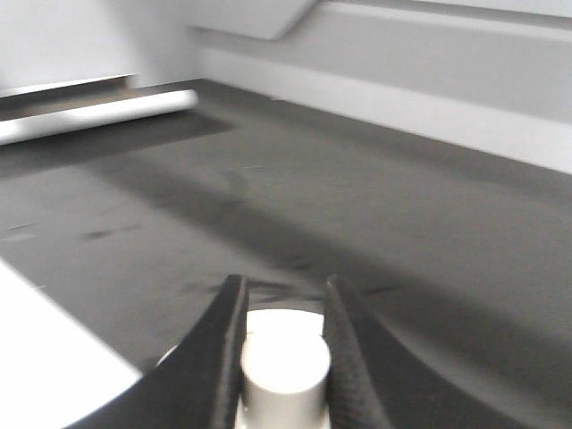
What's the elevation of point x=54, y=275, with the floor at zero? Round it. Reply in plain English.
Its height is 0 in.
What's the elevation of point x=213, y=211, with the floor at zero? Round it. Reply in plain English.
Its height is 0 in.
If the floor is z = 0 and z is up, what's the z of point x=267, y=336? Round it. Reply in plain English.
Its height is 8 in.
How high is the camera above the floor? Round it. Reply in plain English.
The camera is at 11 in.
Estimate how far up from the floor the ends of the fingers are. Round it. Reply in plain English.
I'd estimate 7 in.
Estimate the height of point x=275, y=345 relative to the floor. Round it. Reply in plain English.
It's 8 in up.
